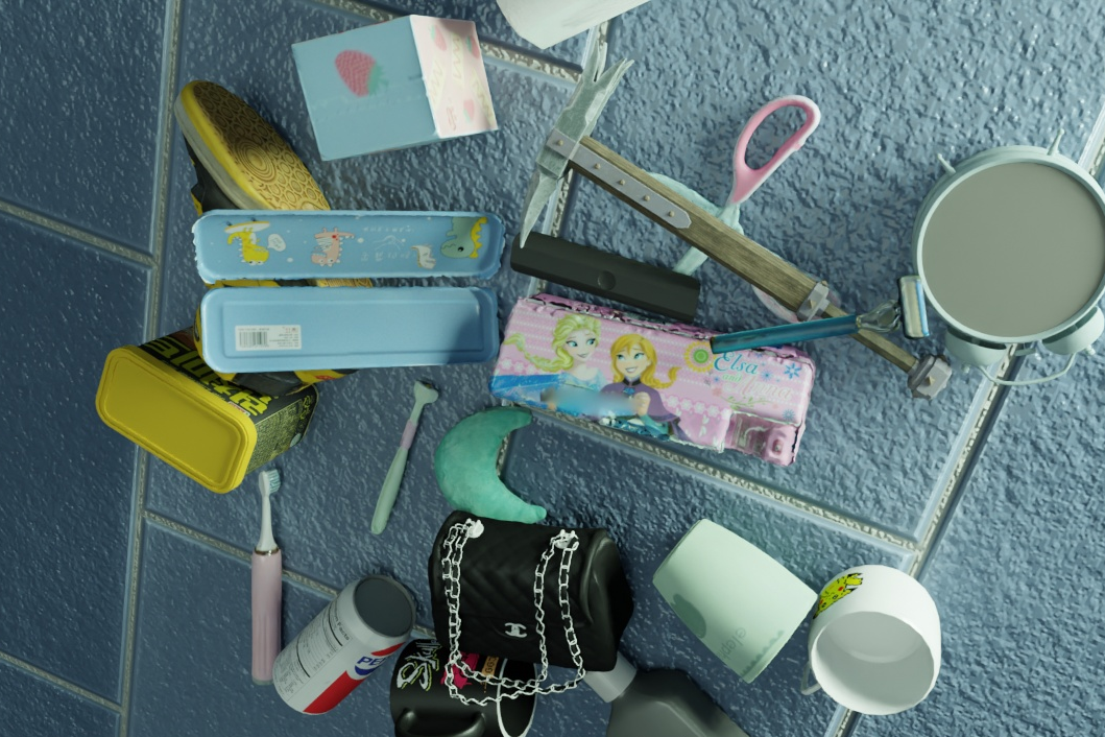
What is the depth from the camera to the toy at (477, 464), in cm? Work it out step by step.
Opposite edges: (496, 407), (496, 519)
Physical size parallel to the image plane ≈ 9.1 cm
Size in pixels = 519 - 407 = 112 px
Focal length ≈ 960 px
Distance = focal length × physical size / size in pixels = 960 × 9.1 / 112 = 78.0 cm
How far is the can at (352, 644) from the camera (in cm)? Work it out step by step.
Opposite edges: (284, 702), (405, 586)
Physical size parallel to the image plane ≈ 14.7 cm
Size in pixels = √((405 - 284)² + (702 - 586)²) = 168 px
Distance = focal length × physical size / size in pixels = 960 × 14.7 / 168 = 84.0 cm
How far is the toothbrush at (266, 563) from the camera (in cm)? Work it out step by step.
Opposite edges: (266, 470), (266, 684)
Physical size parallel to the image plane ≈ 19.5 cm
Size in pixels = 684 - 470 = 214 px
Distance = focal length × physical size / size in pixels = 960 × 19.5 / 214 = 87.5 cm
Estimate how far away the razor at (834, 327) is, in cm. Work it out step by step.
Opposite edges: (709, 342), (928, 325)
Physical size parallel to the image plane ≈ 14.3 cm
Size in pixels = √((928 - 709)² + (342 - 325)²) = 220 px
Distance = focal length × physical size / size in pixels = 960 × 14.3 / 220 = 62.4 cm
